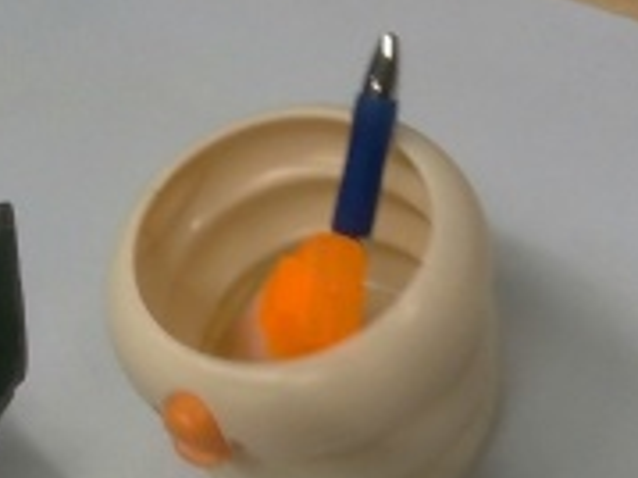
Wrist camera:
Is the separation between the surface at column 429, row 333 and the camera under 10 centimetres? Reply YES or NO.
NO
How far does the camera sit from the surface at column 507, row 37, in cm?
36.3 centimetres or so.
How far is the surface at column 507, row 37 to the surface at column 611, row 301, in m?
Close to 0.147 metres.
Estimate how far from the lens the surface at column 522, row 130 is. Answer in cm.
32.8 centimetres.
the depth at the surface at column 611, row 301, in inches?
10.9 inches.
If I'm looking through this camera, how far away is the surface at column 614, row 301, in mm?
Its depth is about 276 millimetres.
